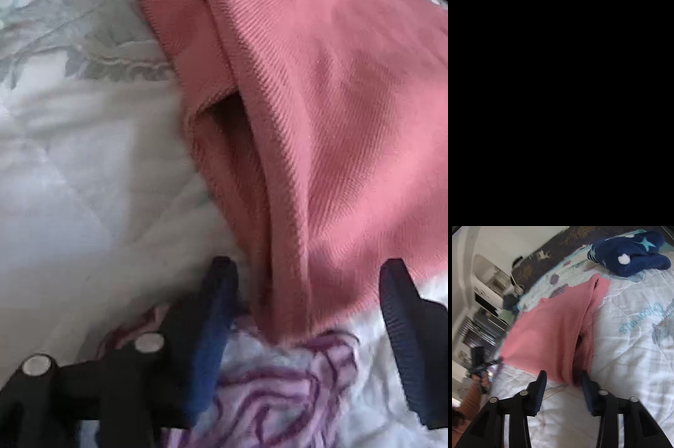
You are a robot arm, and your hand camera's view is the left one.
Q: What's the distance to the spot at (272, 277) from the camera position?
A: 118 mm
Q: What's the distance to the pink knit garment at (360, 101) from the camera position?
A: 159 mm
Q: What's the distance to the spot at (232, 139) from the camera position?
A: 136 mm
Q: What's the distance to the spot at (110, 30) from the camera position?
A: 152 mm
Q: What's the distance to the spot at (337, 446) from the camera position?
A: 107 mm
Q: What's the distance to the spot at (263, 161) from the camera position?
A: 122 mm
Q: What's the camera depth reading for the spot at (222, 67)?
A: 134 mm
